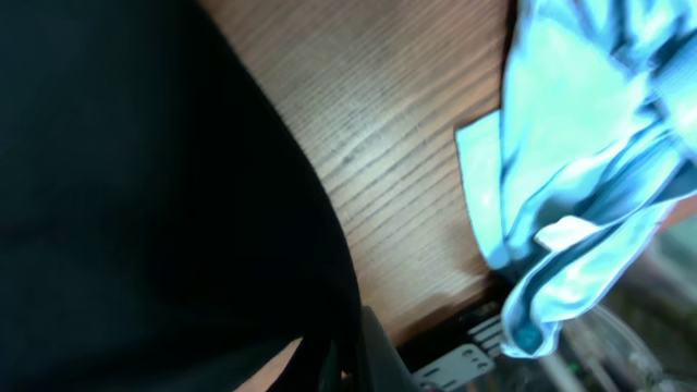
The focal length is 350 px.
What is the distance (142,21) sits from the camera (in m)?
0.129

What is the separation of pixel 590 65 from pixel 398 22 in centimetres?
9.3

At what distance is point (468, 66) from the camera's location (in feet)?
0.562

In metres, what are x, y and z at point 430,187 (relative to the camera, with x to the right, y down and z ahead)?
(0.051, -0.004, 0.213)

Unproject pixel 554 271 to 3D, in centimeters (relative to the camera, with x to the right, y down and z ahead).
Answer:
(14.5, 5.3, 24.3)

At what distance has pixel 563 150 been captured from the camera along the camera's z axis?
0.199 m

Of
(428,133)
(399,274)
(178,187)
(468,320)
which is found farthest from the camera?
(468,320)

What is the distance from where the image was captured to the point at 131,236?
177 millimetres

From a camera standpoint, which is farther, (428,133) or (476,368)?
(476,368)

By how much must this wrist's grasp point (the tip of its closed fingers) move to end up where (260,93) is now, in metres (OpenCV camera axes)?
(-0.037, -0.079, 0.060)

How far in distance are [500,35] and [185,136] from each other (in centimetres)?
15.3

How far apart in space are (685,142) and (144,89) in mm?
274

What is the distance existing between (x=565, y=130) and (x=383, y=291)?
0.522ft

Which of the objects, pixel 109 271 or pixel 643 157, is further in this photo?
pixel 643 157

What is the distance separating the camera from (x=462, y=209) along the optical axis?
0.231 meters

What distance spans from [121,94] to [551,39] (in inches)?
7.21

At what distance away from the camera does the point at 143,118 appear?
0.149 metres

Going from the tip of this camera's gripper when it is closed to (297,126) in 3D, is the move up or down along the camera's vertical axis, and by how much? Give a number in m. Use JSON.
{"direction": "up", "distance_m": 0.067}

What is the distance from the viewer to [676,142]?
197mm

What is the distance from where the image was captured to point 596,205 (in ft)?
0.743

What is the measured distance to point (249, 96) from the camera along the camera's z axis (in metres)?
0.151

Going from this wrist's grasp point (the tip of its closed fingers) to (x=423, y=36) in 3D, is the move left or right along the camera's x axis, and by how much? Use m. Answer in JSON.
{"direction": "right", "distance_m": 0.035}

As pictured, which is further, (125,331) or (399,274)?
(399,274)

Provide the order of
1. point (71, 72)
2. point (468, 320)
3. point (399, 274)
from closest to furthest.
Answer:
point (71, 72)
point (399, 274)
point (468, 320)

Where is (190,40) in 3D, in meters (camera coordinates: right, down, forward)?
(-0.060, -0.060, 0.136)

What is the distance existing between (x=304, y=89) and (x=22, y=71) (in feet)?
0.350

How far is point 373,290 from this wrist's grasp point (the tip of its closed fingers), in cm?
17.1
